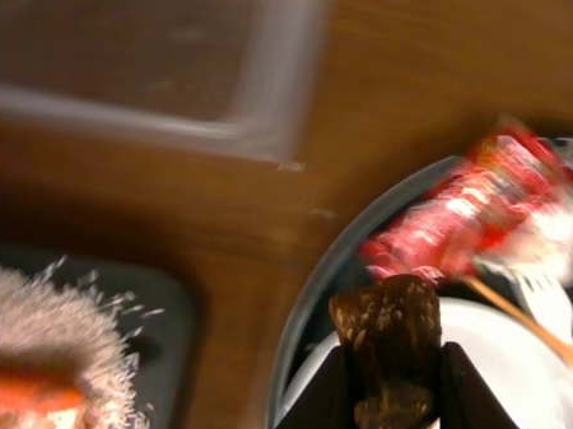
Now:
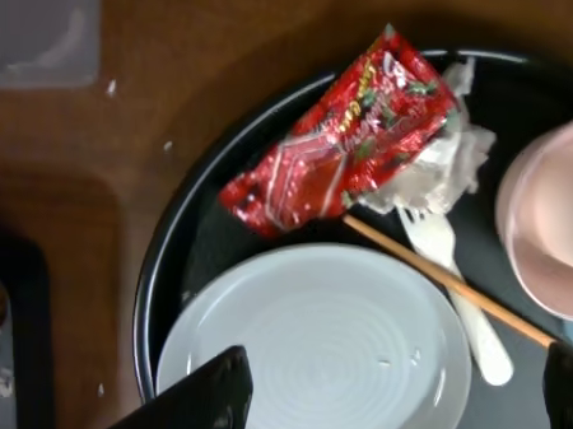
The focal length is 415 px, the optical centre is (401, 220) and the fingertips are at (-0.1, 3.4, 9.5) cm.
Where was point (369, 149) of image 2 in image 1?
[491, 211]
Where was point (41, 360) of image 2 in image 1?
[181, 399]
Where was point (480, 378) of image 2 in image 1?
out of view
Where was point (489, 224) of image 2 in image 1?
out of view
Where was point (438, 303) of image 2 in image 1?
[560, 379]
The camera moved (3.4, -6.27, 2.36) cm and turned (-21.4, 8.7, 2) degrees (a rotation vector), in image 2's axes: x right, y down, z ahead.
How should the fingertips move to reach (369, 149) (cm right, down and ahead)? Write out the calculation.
Same point in image 1: (491, 211)
Lens distortion: small
With the camera's turn undone = (491, 211) rotated by (21.4, -8.7, -2) degrees = (427, 46)
Disparity in y = 46 - 149 = -103 px
Pixels from centre = 46 - 220 = -174 px
Depth = (focal length × move down - pixels from centre × move ahead) / disparity = (415 × (-6.27) - (-174) × 2.36) / (-103) = (-2602.05 - (-410.64)) / (-103) = -2191.41 / (-103) = 21.3 cm
Right of the camera = (x - centre x) × depth / focal length = (369 - 401) × 21.3 / 415 = -1.6 cm
Down from the camera = (y - centre y) × depth / focal length = (149 - 220) × 21.3 / 415 = -3.6 cm
Offset = (right, down, depth) - fingertips = (-1.6, -3.6, 21.3) - (-0.1, 3.4, 9.5) = (-1.5, -7.0, 11.8) cm
Between the fingers? no
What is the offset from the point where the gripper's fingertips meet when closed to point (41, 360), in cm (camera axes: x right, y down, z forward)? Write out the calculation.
Same point in image 1: (181, 399)
Lens distortion: small
With the camera's turn undone = (181, 399) rotated by (21.4, -8.7, -2) degrees = (122, 250)
Disparity in y = 250 - 360 = -110 px
Pixels from centre = 250 - 220 = 30 px
Depth = (focal length × move down - pixels from centre × move ahead) / disparity = (415 × (-6.27) - 30 × 2.36) / (-110) = (-2602.05 - 70.8) / (-110) = -2672.85 / (-110) = 24.3 cm
Right of the camera ≈ -21.4 cm
Down from the camera ≈ 8.4 cm
Offset = (right, down, depth) - fingertips = (-21.4, 8.4, 24.3) - (-0.1, 3.4, 9.5) = (-21.3, 5.0, 14.8) cm
Between the fingers? no
